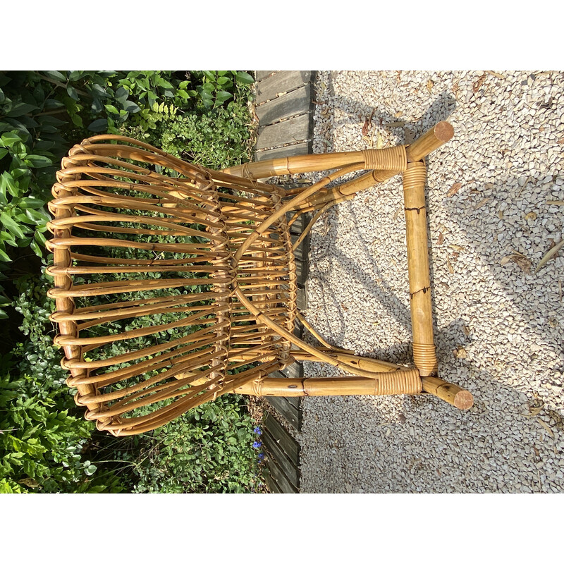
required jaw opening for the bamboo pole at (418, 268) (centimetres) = 3.8
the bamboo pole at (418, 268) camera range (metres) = 1.105
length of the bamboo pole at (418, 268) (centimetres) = 42.0
